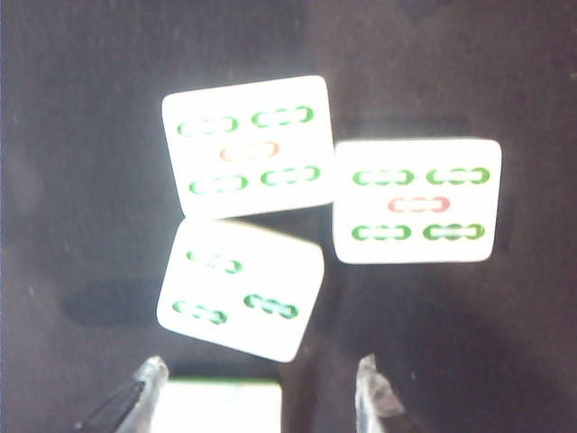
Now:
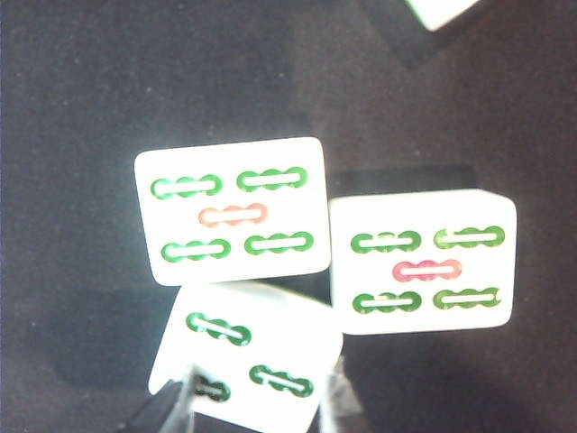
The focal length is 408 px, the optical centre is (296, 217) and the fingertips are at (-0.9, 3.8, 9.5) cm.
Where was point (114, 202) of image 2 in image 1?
[142, 138]
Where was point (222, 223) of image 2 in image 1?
[240, 158]
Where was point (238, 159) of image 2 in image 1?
[253, 99]
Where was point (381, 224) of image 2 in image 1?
[380, 162]
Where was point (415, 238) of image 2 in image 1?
[409, 176]
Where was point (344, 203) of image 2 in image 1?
[349, 143]
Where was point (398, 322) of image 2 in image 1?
[390, 251]
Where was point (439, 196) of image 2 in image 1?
[434, 139]
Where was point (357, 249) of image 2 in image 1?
[358, 184]
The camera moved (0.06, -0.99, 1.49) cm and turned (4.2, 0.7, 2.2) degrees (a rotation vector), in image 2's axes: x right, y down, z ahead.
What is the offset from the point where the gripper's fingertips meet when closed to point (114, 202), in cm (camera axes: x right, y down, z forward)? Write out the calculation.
Match in image 1: (142, 138)
Lens distortion: small
Corrected for the turn = (142, 138) rotated by (-4.2, -0.7, -2.2) degrees = (136, 174)
Shift in y = 174 - 202 = -28 px
Pixels from centre = 174 - 217 = -43 px
Depth = (focal length · move down - pixels from centre · move ahead) / shift = (408 · (-0.99) - (-43) · 1.49) / (-28) = (-403.92 - (-64.07)) / (-28) = -339.85 / (-28) = 12.1 cm
Right of the camera = (x - centre x) · depth / focal length = (114 - 296) · 12.1 / 408 = -5.4 cm
Down from the camera = (y - centre y) · depth / focal length = (202 - 217) · 12.1 / 408 = -0.4 cm
Offset = (right, down, depth) - fingertips = (-5.4, -0.4, 12.1) - (-0.9, 3.8, 9.5) = (-4.5, -4.2, 2.6) cm
Would the fingertips close on that exact spot? no
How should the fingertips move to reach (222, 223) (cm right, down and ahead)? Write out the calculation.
Match in image 1: (240, 158)
Lens distortion: small
Corrected for the turn = (240, 158) rotated by (-4.2, -0.7, -2.2) degrees = (234, 190)
Shift in y = 190 - 223 = -33 px
Pixels from centre = 190 - 217 = -27 px
Depth = (focal length · move down - pixels from centre · move ahead) / shift = (408 · (-0.99) - (-27) · 1.49) / (-33) = (-403.92 - (-40.23)) / (-33) = -363.69 / (-33) = 11.0 cm
Right of the camera = (x - centre x) · depth / focal length = (222 - 296) · 11.0 / 408 = -2.0 cm
Down from the camera = (y - centre y) · depth / focal length = (223 - 217) · 11.0 / 408 = 0.2 cm
Offset = (right, down, depth) - fingertips = (-2.0, 0.2, 11.0) - (-0.9, 3.8, 9.5) = (-1.1, -3.6, 1.5) cm
Would the fingertips close on that exact spot? no
